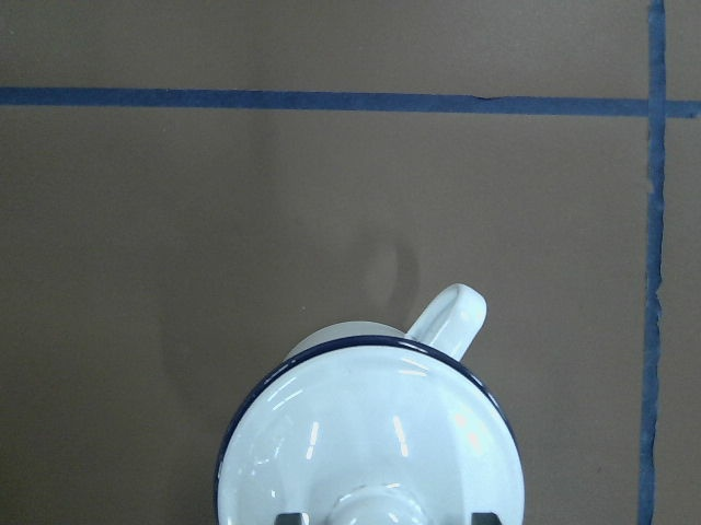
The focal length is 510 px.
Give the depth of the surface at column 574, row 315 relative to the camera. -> About 28.4 cm
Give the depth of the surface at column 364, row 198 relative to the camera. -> About 28.0 cm
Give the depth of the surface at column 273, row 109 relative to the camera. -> About 27.8 cm
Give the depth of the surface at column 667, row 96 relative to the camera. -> About 28.3 cm
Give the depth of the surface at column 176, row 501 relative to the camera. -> About 28.0 cm
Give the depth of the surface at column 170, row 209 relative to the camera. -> About 27.8 cm
